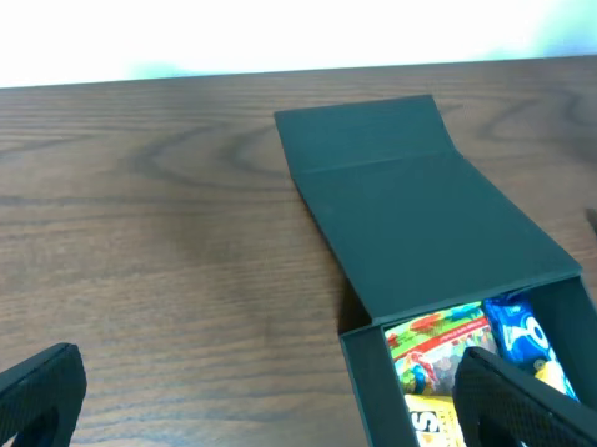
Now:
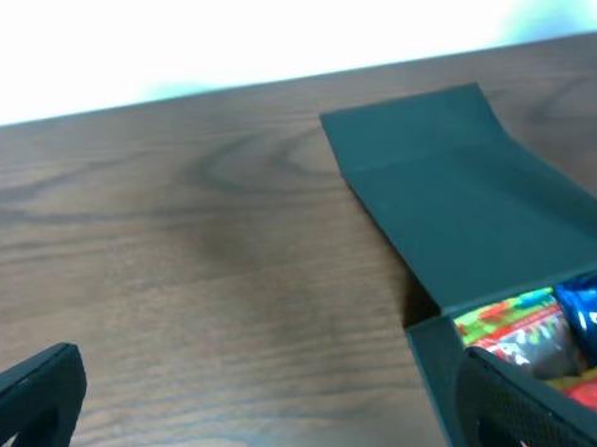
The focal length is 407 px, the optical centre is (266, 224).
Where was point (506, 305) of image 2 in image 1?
[437, 317]
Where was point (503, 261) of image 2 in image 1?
[437, 274]
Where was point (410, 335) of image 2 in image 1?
[344, 341]
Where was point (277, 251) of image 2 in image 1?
[219, 249]
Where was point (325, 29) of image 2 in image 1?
[286, 25]
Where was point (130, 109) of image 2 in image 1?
[75, 88]
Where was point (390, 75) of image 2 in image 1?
[348, 79]
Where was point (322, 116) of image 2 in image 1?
[277, 114]
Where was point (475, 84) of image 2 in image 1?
[430, 96]
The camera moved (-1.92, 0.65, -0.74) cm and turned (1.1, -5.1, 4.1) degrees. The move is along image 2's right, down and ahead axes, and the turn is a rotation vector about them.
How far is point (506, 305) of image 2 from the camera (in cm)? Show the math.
In image 1: (437, 317)
Lens distortion: small
Corrected for the turn = (437, 317) rotated by (-1.1, 5.1, -4.1) degrees = (489, 315)
Disparity in x = 489 - 506 = -17 px
Pixels from centre = 489 - 266 = 223 px
Depth = (focal length * move right - pixels from centre * move ahead) / disparity = (407 * (-1.92) - 223 * (-0.74)) / (-17) = (-781.44 - (-165.02)) / (-17) = -616.42 / (-17) = 36.3 cm
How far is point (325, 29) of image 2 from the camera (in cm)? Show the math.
In image 1: (286, 25)
Lens distortion: small
Corrected for the turn = (286, 25) rotated by (-1.1, 5.1, -4.1) degrees = (308, 31)
Disparity in x = 308 - 325 = -17 px
Pixels from centre = 308 - 266 = 42 px
Depth = (focal length * move right - pixels from centre * move ahead) / disparity = (407 * (-1.92) - 42 * (-0.74)) / (-17) = (-781.44 - (-31.08)) / (-17) = -750.36 / (-17) = 44.1 cm
